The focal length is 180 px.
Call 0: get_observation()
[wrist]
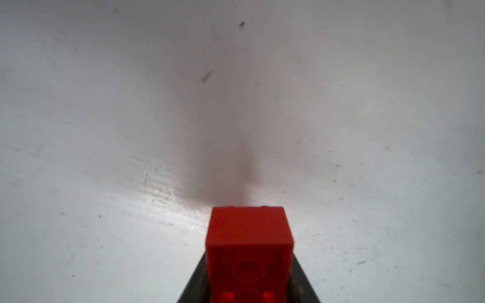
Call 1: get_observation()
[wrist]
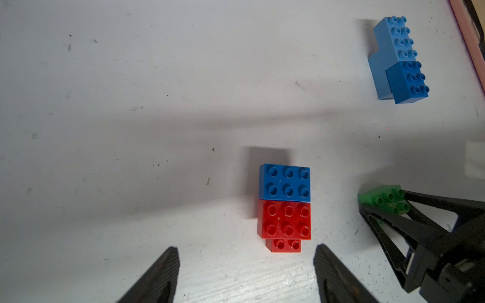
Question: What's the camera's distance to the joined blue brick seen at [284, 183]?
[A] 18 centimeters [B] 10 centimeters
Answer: [A]

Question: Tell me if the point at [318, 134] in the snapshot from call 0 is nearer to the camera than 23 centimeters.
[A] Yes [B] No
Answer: [A]

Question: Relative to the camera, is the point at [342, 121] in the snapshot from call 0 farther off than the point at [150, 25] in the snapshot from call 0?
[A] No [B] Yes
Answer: [B]

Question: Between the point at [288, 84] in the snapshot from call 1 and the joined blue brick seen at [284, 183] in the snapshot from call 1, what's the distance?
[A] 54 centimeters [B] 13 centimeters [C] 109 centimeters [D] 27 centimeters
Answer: [B]

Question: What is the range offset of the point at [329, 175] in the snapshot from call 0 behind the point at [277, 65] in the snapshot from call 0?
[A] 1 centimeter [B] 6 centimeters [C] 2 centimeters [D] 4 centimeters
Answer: [C]

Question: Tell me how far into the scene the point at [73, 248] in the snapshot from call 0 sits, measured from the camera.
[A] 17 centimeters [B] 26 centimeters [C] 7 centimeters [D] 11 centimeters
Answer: [D]

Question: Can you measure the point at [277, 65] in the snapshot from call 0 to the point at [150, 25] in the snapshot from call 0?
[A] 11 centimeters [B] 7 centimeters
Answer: [B]

